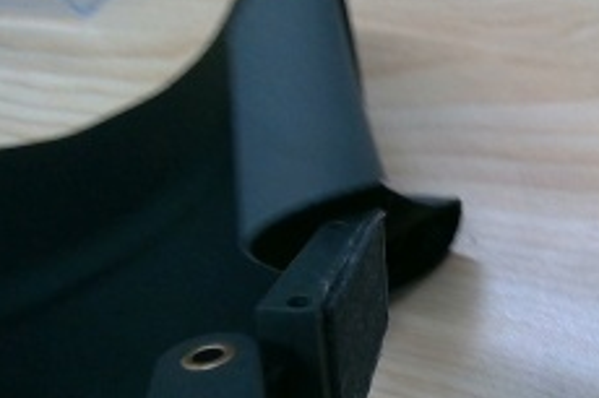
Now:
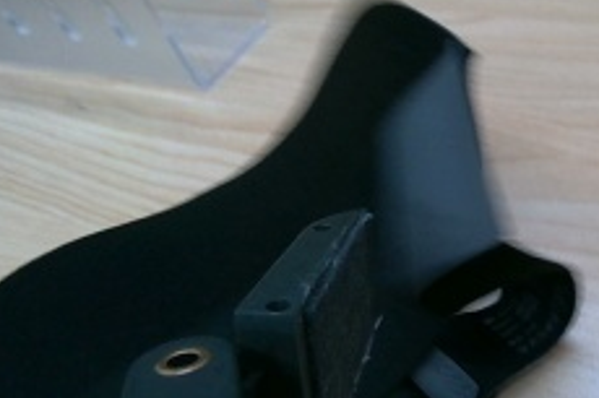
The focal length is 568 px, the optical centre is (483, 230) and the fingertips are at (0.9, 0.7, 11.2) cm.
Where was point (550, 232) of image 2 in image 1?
[467, 138]
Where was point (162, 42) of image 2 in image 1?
out of view
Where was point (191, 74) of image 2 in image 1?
[68, 0]
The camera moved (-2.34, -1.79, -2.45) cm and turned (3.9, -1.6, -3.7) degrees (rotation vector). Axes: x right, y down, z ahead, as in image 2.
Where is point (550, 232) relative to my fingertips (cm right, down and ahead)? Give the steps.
Same point in image 1: (467, 138)
Lens distortion: small
Corrected for the turn = (467, 138) rotated by (-3.9, 1.6, 3.7) degrees = (488, 177)
Disparity in x = 488 − 550 = -62 px
Pixels from centre = 488 − 483 = 5 px
Depth = (focal length × move right − pixels from centre × move ahead) ÷ disparity = (568 × (-2.34) − 5 × (-2.45)) ÷ (-62) = (-1329.12 − (-12.25)) ÷ (-62) = -1316.87 ÷ (-62) = 21.2 cm
Right of the camera = (x − centre x) × depth ÷ focal length = (550 − 483) × 21.2 ÷ 568 = 2.5 cm
Down from the camera = (y − centre y) × depth ÷ focal length = (232 − 230) × 21.2 ÷ 568 = 0.1 cm
Offset = (right, down, depth) − fingertips = (2.5, 0.1, 21.2) − (0.9, 0.7, 11.2) = (1.6, -0.6, 10.0) cm
Between the fingers? no
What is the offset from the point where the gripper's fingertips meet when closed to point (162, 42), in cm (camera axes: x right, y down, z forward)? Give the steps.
Same point in image 1: out of view, so can't triangulate
Depth by eye ≈ 26.9 cm
Right of the camera = (x − centre x) × depth ÷ focal length = (162 − 483) × 26.9 ÷ 568 = -15.2 cm
Down from the camera = (y − centre y) × depth ÷ focal length = (42 − 230) × 26.9 ÷ 568 = -8.9 cm
Offset = (right, down, depth) − fingertips = (-15.2, -8.9, 26.9) − (0.9, 0.7, 11.2) = (-16.1, -9.6, 15.7) cm
Between the fingers? no
